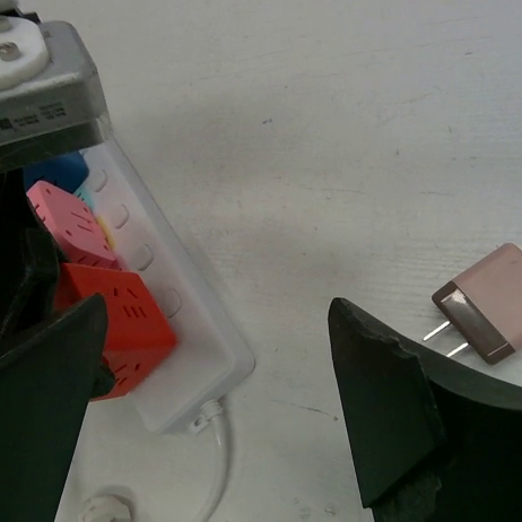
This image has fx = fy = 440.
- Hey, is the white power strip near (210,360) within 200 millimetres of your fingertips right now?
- Yes
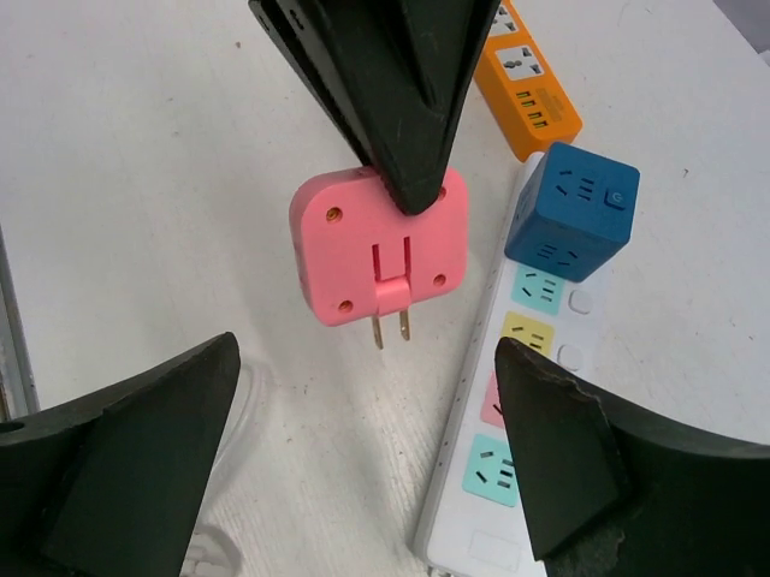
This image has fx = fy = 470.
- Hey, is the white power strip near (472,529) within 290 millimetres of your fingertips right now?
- Yes
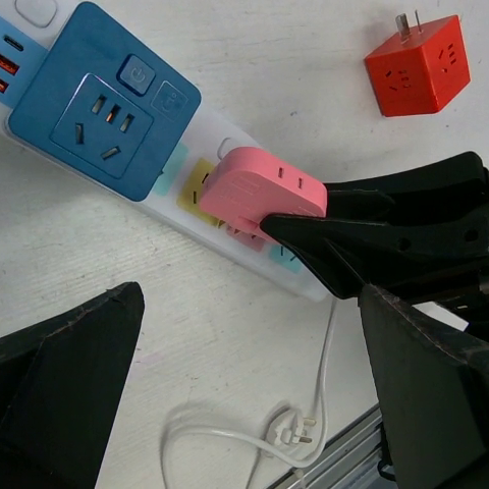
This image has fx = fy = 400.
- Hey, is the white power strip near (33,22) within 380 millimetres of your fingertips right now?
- Yes
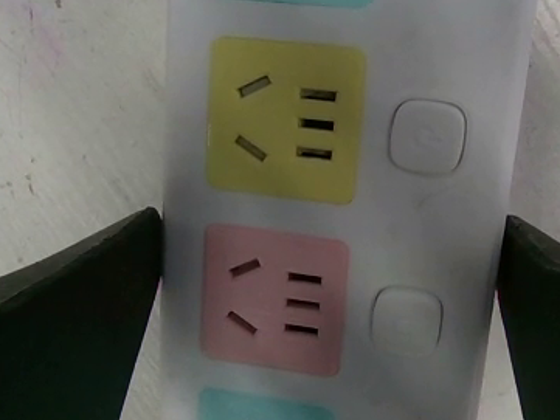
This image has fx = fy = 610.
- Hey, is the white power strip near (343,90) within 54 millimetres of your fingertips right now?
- Yes
